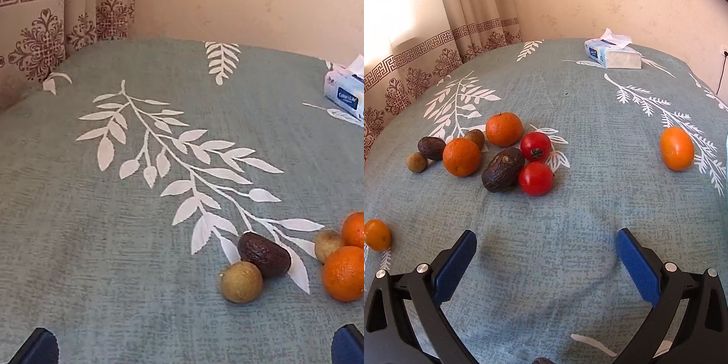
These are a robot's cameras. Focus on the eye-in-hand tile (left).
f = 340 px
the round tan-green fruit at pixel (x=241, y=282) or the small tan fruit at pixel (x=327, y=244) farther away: small tan fruit
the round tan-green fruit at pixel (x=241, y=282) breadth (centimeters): 2.7
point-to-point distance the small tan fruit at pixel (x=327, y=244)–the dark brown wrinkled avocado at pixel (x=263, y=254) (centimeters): 6.1
